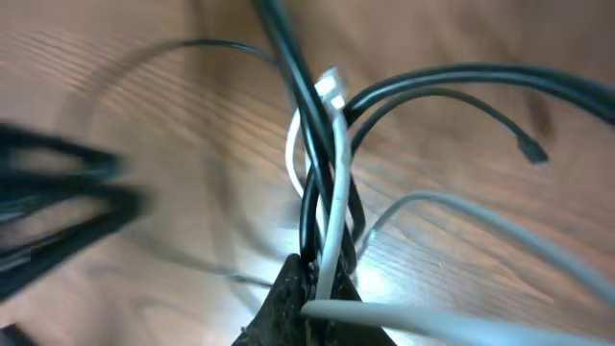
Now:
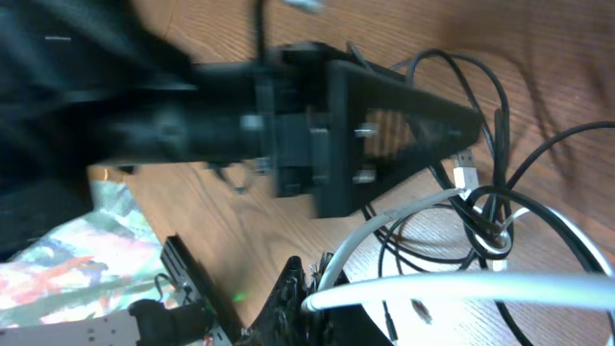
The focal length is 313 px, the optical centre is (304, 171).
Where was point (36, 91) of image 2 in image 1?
moved
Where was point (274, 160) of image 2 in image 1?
moved
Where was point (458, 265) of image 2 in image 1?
hidden
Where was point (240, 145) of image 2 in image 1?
moved
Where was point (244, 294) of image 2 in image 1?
out of view
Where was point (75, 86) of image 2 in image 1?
moved
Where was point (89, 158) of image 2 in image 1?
moved
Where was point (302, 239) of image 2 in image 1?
[178, 298]
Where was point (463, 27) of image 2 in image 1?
[311, 26]
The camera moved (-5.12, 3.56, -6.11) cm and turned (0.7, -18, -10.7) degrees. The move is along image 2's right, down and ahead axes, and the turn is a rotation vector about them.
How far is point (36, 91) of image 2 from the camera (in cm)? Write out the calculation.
In image 1: it moved, so can't triangulate
Depth by eye ≈ 12.3 cm
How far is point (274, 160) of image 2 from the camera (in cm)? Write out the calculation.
In image 1: it moved, so can't triangulate
Depth by eye ≈ 14.0 cm
